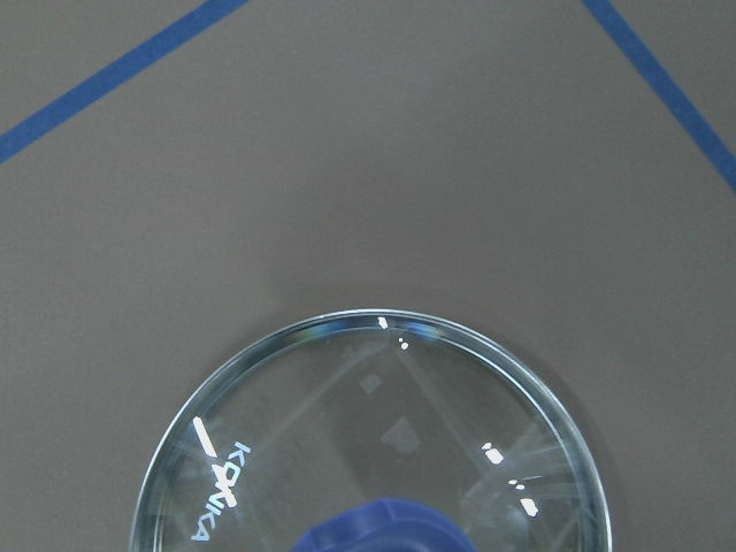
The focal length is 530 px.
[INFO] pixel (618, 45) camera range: 9.2 in
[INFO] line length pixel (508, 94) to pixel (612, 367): 4.8 in
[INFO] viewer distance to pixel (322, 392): 8.3 in
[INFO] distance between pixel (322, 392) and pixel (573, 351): 4.1 in
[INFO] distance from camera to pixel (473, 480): 8.3 in
